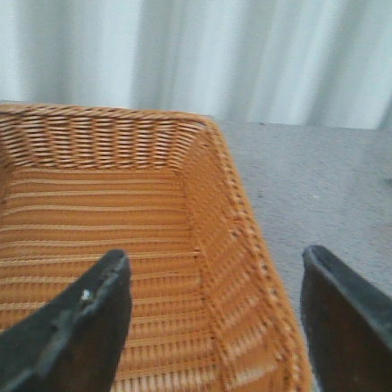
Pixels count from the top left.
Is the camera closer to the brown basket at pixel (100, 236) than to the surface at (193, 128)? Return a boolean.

true

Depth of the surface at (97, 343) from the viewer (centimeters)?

It's roughly 7.4 centimeters from the lens.

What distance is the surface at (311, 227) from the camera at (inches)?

18.3 inches.

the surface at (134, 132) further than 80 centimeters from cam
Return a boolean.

false

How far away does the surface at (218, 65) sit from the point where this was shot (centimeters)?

Around 63.6 centimeters.

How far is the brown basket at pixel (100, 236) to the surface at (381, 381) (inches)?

I get 13.3 inches.

